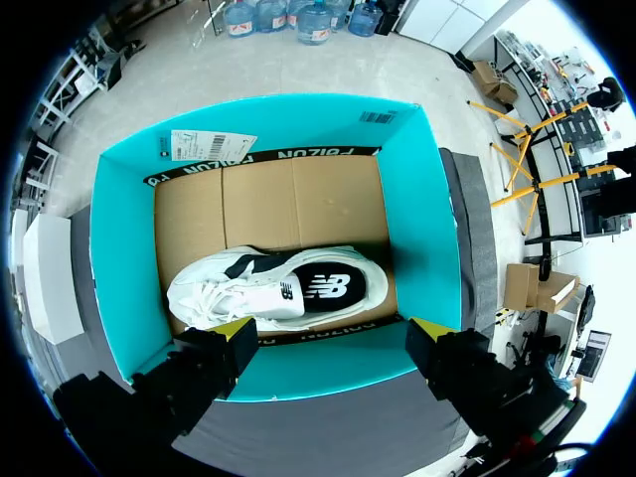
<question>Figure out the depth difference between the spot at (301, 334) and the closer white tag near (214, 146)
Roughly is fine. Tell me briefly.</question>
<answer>Estimated 8 cm.</answer>
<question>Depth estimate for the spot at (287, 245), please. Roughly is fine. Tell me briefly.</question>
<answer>About 30 cm from the camera.</answer>
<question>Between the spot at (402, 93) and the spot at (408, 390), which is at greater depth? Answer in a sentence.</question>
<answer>The spot at (402, 93), it's more distant.</answer>
